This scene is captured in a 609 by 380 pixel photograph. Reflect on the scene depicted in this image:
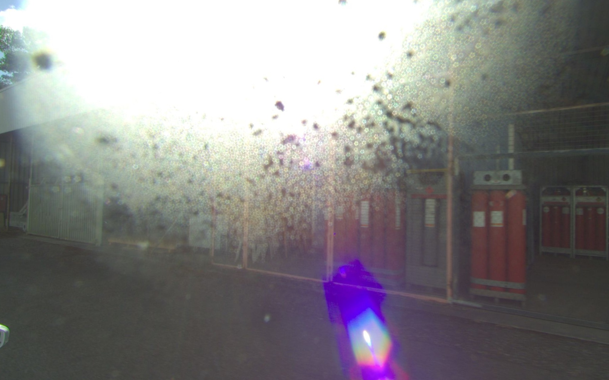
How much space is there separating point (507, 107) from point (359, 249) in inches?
360

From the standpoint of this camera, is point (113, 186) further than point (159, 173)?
No

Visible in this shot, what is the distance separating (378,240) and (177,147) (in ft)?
68.6

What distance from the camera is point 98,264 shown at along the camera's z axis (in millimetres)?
7900

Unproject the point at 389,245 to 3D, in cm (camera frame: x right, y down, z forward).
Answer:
(138, 86, 557)

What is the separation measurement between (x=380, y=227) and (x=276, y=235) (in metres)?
3.65

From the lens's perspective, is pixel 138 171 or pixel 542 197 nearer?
pixel 542 197

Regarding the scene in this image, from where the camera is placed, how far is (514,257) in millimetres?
4701

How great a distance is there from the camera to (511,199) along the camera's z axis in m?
4.77

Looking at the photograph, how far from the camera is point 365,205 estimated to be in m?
5.82

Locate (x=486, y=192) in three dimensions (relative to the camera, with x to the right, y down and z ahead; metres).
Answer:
(2.63, 0.03, 4.95)

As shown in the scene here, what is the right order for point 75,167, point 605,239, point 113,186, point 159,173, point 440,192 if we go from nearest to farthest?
point 440,192
point 605,239
point 75,167
point 113,186
point 159,173

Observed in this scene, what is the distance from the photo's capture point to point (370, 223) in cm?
578

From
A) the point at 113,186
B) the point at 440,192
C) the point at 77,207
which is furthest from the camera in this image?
the point at 113,186

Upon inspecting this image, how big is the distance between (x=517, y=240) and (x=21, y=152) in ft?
69.3

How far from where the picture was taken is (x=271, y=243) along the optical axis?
8506 mm

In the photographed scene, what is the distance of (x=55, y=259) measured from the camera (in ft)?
28.1

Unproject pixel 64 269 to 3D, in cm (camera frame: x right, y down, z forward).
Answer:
(-497, 158, 747)

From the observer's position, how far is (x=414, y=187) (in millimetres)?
5433

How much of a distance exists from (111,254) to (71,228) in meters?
3.85

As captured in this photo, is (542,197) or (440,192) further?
(542,197)

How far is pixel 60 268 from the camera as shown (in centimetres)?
755

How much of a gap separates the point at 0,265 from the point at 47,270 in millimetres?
1334
